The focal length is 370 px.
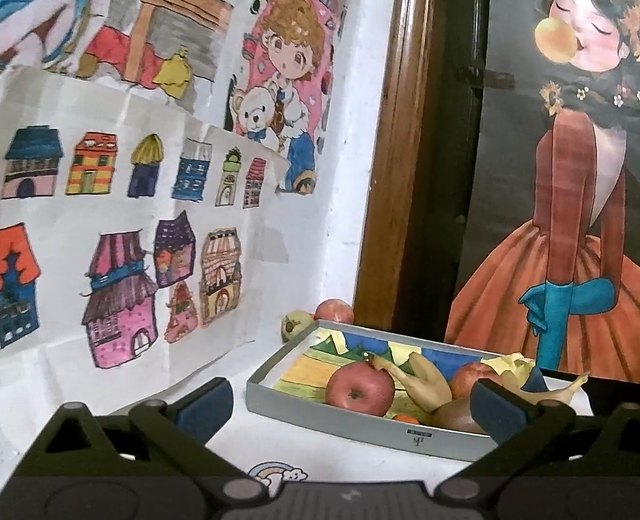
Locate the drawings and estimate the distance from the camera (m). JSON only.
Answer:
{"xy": [113, 265], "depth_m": 0.270}

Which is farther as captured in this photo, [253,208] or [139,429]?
[253,208]

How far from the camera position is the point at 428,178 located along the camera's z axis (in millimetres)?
764

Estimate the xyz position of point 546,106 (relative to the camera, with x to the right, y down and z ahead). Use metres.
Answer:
(0.519, -0.376, 0.701)

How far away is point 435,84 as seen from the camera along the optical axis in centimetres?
69.8

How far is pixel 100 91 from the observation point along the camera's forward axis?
21.8cm

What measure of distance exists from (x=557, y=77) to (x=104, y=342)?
0.99m

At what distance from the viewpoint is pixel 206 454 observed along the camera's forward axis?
0.07 m

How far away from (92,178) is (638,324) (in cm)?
107.1

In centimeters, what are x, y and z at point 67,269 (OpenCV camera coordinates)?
(-18.8, 0.3, 22.9)

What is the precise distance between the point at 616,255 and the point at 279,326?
77.8cm

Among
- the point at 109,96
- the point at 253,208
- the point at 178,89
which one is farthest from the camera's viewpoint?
the point at 253,208

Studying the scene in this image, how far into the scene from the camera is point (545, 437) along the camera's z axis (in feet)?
0.22

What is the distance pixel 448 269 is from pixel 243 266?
549mm

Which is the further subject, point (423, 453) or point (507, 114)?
point (507, 114)

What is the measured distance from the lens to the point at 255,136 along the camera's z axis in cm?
42.9

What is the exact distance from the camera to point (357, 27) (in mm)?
619

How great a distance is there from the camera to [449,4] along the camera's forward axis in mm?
743
